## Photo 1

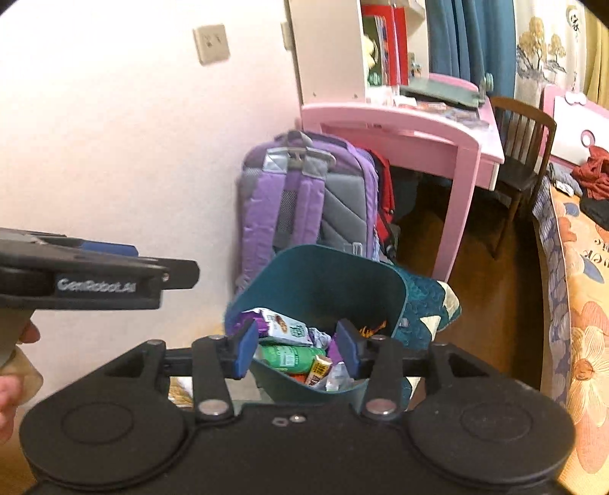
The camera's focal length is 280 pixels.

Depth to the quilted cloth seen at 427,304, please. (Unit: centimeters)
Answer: Approx. 67.7 centimeters
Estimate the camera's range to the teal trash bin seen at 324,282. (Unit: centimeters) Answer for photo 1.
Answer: Approx. 51.1 centimeters
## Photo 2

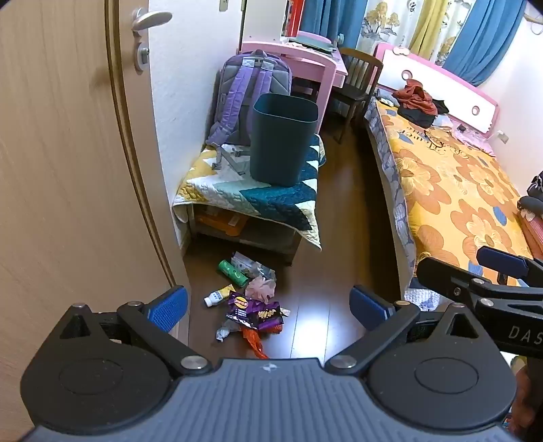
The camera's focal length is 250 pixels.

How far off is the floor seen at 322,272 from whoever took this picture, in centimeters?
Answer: Approx. 117.0 centimeters
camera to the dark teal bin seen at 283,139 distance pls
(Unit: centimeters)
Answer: Approx. 79.8 centimeters
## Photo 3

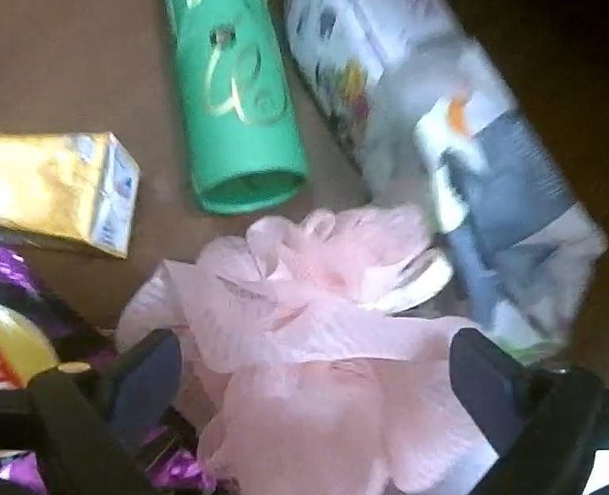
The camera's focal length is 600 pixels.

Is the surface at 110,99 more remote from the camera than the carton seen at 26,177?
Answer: Yes
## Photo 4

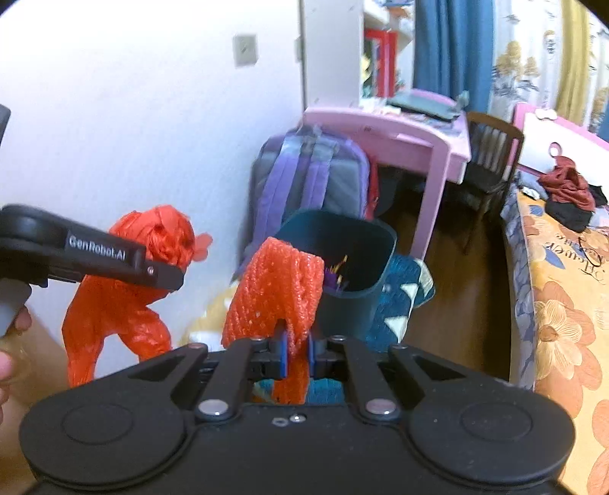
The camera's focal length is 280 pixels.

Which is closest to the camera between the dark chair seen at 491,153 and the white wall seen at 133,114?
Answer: The white wall
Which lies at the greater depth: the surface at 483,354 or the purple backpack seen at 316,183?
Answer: The surface at 483,354
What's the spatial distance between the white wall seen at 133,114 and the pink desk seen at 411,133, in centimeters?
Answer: Approx. 72.9 centimeters
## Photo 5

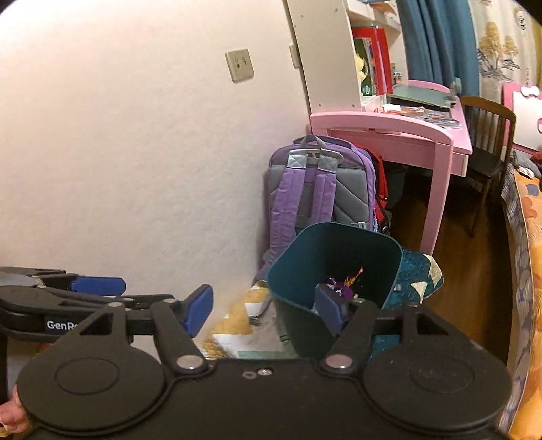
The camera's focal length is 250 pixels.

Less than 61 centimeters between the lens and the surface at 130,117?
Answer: Yes
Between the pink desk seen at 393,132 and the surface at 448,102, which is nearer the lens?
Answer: The pink desk seen at 393,132
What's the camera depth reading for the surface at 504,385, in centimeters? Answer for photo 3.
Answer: Approx. 9.8 centimeters
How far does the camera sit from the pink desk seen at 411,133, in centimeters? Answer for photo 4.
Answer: Approx. 73.7 centimeters
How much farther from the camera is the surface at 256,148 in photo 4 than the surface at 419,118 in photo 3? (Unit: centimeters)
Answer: 55.4 centimeters
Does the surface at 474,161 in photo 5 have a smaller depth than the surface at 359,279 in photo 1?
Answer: No
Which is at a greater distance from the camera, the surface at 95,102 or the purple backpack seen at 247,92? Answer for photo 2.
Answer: The purple backpack seen at 247,92
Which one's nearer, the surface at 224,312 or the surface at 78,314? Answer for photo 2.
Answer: The surface at 78,314
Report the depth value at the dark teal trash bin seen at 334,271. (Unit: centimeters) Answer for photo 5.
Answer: Approx. 60.2 centimeters
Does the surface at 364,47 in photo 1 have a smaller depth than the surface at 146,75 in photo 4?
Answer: No
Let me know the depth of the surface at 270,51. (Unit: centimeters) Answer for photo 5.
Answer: Approx. 62.1 centimeters
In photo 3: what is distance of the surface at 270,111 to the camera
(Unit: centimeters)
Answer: Approx. 22.7 centimeters
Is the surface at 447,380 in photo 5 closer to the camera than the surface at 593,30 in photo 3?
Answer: Yes
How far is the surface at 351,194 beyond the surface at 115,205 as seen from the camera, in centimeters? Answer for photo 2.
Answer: Approx. 120.0 centimeters
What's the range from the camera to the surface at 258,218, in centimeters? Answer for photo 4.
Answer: Approx. 73.0 centimeters
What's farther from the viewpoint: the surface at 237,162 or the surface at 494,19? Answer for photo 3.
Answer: The surface at 494,19
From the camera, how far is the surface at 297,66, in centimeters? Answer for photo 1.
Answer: Approx. 67.4 centimeters
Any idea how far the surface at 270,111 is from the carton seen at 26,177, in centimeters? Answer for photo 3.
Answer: Approx. 10.6 centimeters
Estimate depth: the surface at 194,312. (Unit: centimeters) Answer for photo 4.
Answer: Approx. 73.9 centimeters
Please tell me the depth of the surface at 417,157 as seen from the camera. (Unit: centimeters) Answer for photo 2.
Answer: Approx. 128.6 centimeters
